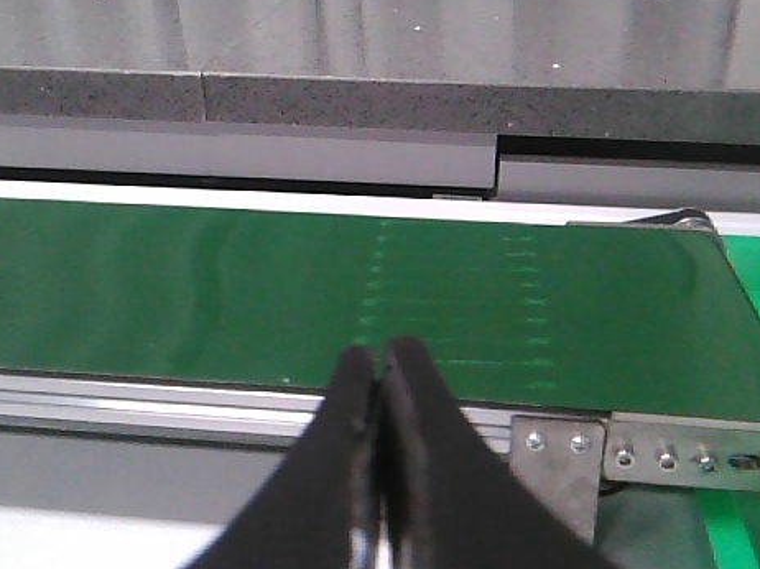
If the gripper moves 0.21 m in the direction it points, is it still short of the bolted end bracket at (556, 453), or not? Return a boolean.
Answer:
false
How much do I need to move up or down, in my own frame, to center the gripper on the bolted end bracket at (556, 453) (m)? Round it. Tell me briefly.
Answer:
Approximately 0.13 m down.
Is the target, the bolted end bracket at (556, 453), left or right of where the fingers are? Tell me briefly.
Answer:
Hmm, right.
